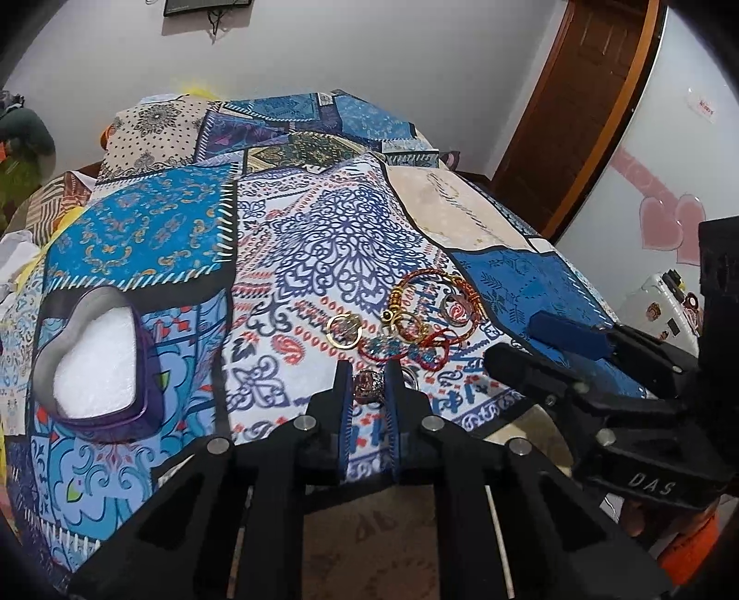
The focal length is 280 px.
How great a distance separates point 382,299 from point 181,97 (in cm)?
75.7

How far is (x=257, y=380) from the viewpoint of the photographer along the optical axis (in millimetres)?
123

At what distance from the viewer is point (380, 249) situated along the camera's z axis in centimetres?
19.7

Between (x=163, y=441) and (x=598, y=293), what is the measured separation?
0.455 metres

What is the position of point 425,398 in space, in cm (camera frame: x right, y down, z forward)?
(1.9, 3.5, 9.5)

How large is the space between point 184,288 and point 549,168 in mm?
1965

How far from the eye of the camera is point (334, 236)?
18.3cm

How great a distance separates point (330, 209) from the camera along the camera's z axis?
8.19 inches

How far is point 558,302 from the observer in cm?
21.9

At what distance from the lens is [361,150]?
473mm

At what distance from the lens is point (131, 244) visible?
192 mm

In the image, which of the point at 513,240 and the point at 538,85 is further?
the point at 538,85

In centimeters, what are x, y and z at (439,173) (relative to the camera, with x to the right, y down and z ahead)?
(10.2, -18.6, 38.7)

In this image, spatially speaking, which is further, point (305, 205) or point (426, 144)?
point (426, 144)

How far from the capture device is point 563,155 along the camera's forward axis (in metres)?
1.288

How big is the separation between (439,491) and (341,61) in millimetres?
1582

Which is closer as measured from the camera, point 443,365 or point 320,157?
point 443,365
